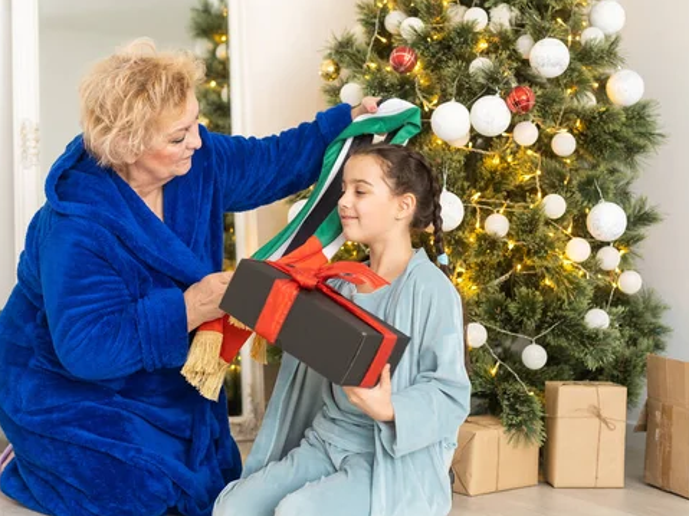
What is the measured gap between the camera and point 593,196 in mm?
3146

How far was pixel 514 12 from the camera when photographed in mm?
3051

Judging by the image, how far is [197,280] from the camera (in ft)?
8.16

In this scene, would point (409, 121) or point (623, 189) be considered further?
point (623, 189)

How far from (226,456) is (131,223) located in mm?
623

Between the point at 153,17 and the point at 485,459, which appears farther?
the point at 153,17

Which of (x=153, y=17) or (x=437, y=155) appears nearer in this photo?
(x=437, y=155)

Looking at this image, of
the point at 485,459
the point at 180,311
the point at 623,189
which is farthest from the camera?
the point at 623,189

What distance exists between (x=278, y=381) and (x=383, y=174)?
1.72 feet

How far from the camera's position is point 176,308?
234 centimetres

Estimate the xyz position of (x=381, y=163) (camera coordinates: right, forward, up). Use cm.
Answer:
(8, 233, 20)

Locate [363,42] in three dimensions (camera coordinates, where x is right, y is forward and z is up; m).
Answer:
(0.06, 3.32, 0.65)

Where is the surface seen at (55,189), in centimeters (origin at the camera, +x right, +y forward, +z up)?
(-64, 244, 15)

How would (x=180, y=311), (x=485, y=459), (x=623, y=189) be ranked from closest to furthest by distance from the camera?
(x=180, y=311), (x=485, y=459), (x=623, y=189)

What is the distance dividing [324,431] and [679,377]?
1.04m

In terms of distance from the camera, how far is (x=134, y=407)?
2.48 m

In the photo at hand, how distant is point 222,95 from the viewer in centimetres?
365

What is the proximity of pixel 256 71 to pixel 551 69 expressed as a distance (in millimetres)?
1186

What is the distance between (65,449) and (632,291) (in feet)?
5.48

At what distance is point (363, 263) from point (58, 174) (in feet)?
2.34

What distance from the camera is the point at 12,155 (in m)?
3.47

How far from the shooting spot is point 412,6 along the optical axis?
316 cm

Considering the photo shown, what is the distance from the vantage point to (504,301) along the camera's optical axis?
3078mm
